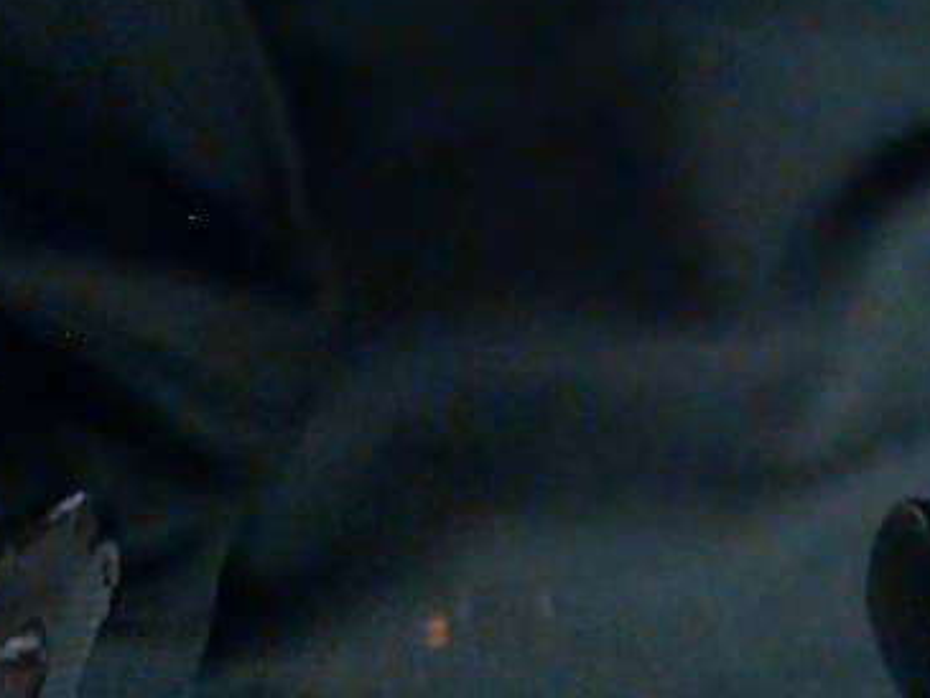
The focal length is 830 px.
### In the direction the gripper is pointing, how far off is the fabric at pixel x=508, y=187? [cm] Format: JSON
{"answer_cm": 5}

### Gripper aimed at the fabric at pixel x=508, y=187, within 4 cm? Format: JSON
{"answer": true}

